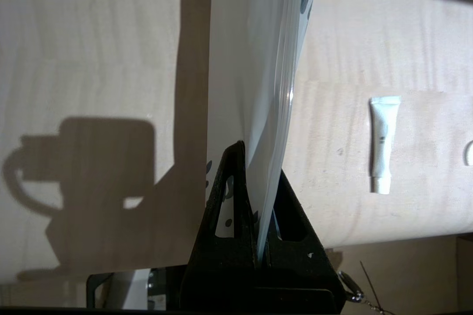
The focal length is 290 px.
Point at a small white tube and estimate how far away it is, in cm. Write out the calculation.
Pixel: (382, 145)
Opposite edges: (384, 96), (384, 194)
Span in pixels = 194 - 96 = 98 px
Real span: about 7.5 cm
Depth = focal length * real span / span in pixels = 290 * 7.5 / 98 = 22.2 cm
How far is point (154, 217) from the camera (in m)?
0.171
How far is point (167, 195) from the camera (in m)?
0.172
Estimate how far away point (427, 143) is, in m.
0.234
